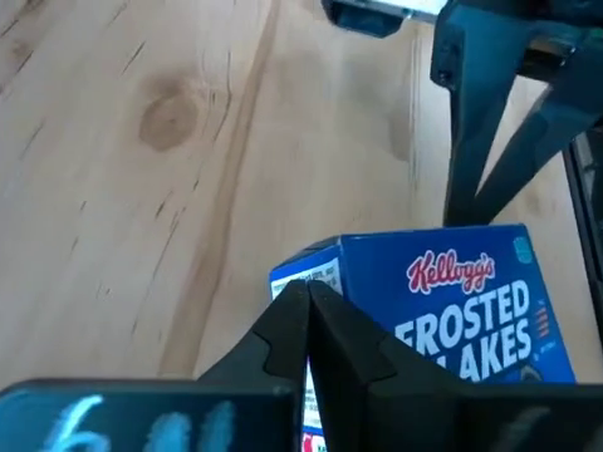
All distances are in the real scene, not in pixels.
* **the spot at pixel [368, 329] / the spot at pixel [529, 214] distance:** 208 mm
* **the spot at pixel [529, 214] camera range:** 245 mm
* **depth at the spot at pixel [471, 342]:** 105 mm
